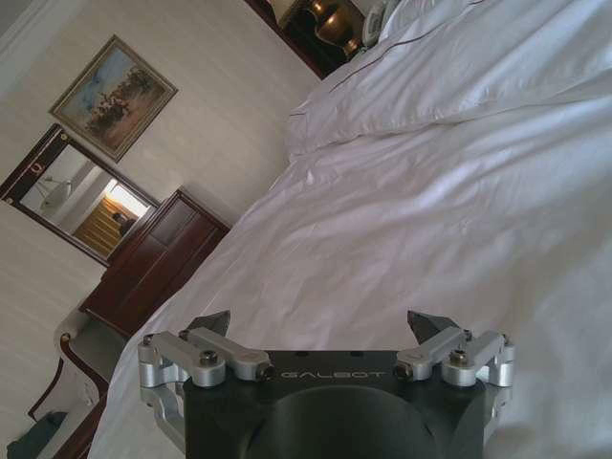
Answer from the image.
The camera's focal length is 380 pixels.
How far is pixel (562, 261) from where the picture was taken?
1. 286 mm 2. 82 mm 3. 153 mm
1.
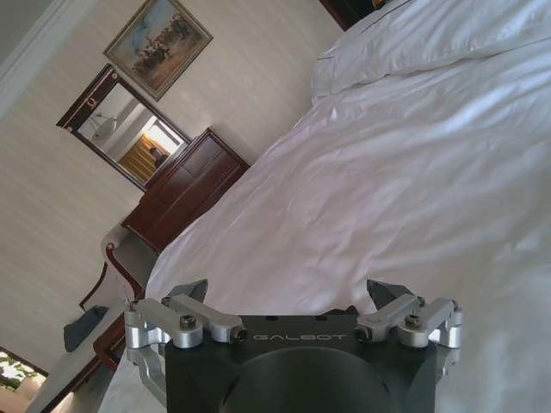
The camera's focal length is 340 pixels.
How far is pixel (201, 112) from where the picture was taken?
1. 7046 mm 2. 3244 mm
2.
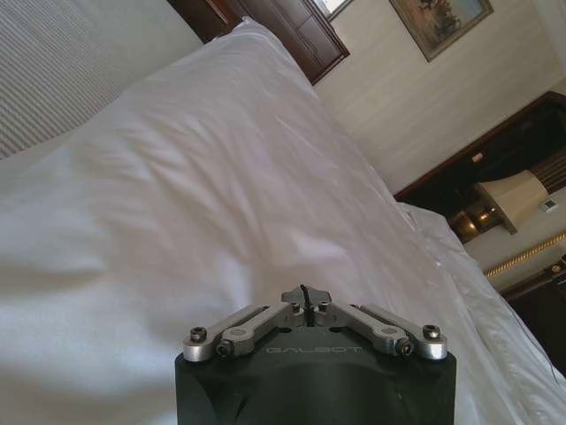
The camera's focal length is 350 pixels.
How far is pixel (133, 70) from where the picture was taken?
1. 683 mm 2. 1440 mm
1.
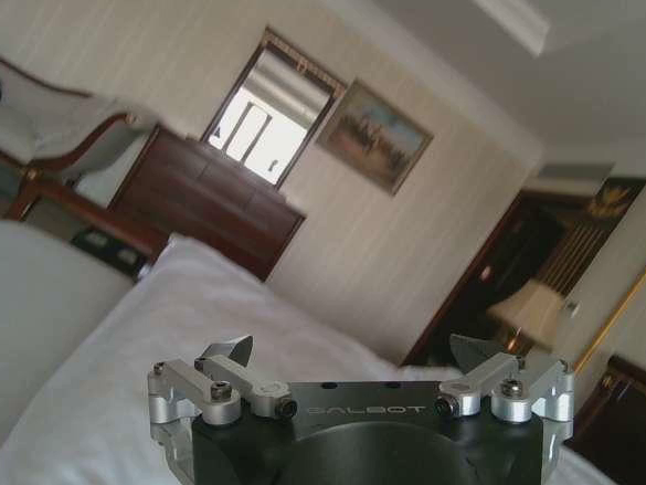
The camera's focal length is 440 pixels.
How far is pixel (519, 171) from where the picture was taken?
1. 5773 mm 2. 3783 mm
2.
